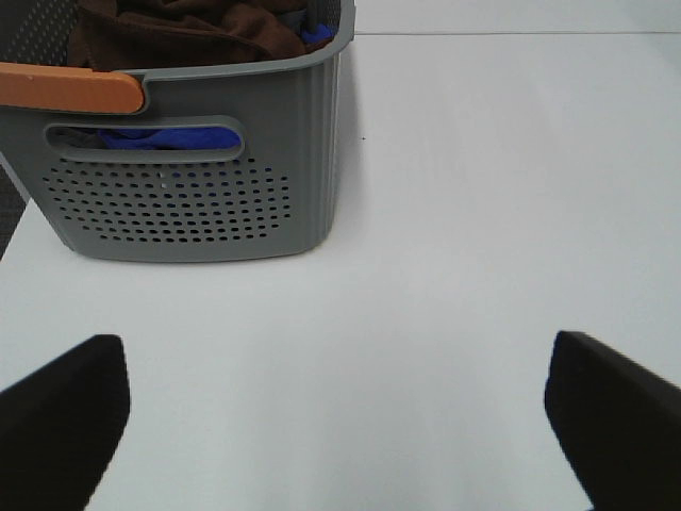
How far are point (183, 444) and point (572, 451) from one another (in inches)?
11.71

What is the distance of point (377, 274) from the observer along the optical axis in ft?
1.44

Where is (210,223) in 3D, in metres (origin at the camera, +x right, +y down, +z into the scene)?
(-0.098, -0.007, 0.400)

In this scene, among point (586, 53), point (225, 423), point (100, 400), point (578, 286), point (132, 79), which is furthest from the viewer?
point (586, 53)

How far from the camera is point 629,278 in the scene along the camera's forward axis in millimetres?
435

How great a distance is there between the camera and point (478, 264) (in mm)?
445

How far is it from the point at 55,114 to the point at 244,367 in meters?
0.21

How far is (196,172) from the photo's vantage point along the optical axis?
0.36 metres

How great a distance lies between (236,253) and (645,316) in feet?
1.07

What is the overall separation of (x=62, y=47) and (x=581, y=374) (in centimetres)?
51.1

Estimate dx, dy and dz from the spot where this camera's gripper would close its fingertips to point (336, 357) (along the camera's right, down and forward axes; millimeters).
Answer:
(-1, 61, 269)

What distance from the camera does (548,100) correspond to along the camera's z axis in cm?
59.2

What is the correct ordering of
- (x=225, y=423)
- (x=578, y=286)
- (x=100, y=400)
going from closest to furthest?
(x=100, y=400)
(x=225, y=423)
(x=578, y=286)

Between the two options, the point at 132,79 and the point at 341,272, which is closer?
the point at 132,79

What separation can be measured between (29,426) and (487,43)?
688mm

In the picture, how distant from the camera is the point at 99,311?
416 mm

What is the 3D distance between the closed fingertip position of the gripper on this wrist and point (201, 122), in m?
0.24

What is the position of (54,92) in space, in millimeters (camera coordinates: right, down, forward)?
(-160, -79, 298)

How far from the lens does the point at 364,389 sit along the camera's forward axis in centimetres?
37.4

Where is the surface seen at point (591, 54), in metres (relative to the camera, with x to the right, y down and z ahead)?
(0.310, -0.218, 0.651)

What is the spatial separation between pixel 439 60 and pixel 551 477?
480mm

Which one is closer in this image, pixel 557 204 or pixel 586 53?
pixel 557 204

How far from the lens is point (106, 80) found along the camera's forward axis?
0.29 meters

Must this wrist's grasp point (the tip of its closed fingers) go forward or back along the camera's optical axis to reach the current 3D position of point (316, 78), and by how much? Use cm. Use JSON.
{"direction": "forward", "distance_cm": 19.2}

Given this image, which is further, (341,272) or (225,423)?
(341,272)

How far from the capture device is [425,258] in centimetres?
44.9

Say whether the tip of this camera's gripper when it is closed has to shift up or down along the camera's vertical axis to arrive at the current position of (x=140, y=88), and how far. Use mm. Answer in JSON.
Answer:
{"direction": "up", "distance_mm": 112}
